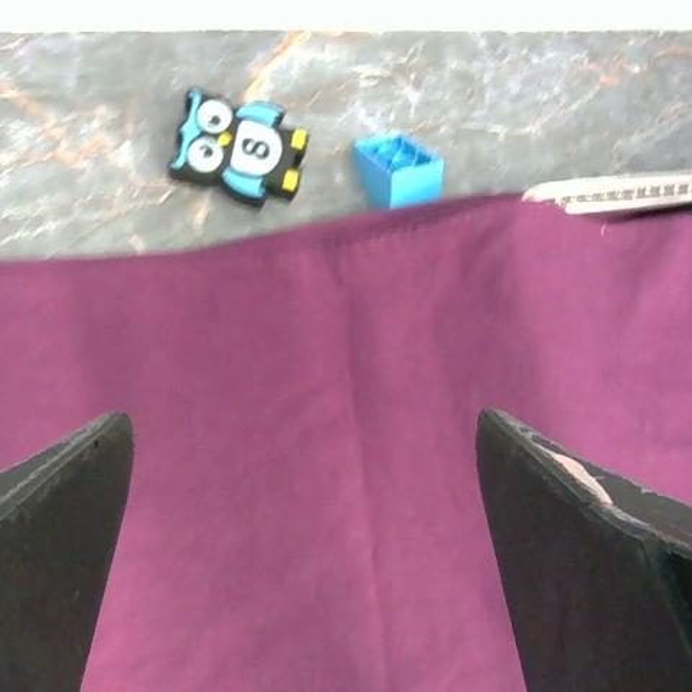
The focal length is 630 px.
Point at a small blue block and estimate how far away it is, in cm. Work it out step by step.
Position in the image: (400, 169)
Edge pixels: (359, 176), (442, 162)
Apparent size = sqrt((442 - 359)^2 + (176 - 162)^2) = 84 px
Physical size: about 4.9 cm
Distance = focal length * physical size / apparent size = 630 * 4.9 / 84 = 36.8 cm
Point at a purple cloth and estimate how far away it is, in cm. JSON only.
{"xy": [688, 339], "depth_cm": 34.8}
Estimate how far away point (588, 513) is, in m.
0.089
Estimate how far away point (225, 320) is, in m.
0.332
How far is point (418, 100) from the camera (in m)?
0.386
